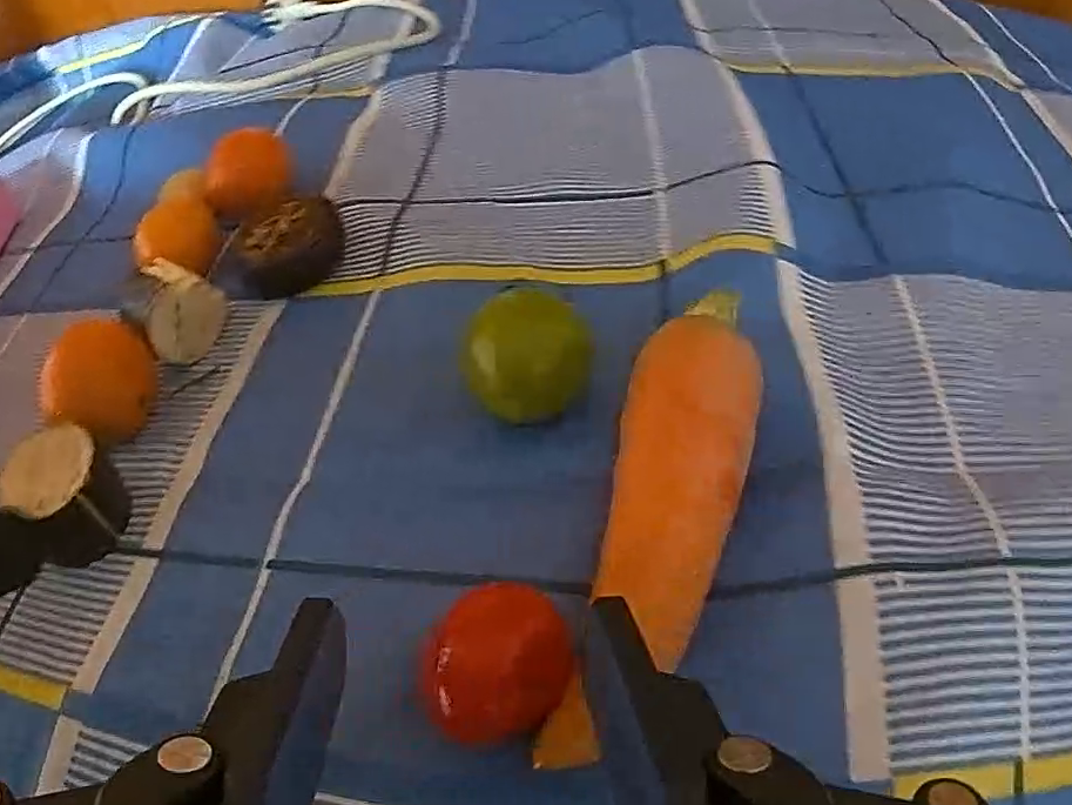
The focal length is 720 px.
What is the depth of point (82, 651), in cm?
15.7
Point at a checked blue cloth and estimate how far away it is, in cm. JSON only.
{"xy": [1004, 426], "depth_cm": 14.7}
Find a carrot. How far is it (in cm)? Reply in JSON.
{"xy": [676, 460], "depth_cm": 13.5}
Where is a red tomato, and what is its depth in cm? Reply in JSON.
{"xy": [496, 661], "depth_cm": 12.2}
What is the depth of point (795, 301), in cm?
18.6
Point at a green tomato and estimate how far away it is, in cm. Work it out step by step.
Pixel: (527, 351)
Edge pixels: (484, 304), (571, 408)
Span in the image = √((571 - 484)² + (408 - 304)²) = 136 px
Real span ≈ 3.3 cm
Distance = focal length · real span / span in the image = 720 · 3.3 / 136 = 17.5 cm
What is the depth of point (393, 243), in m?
0.247
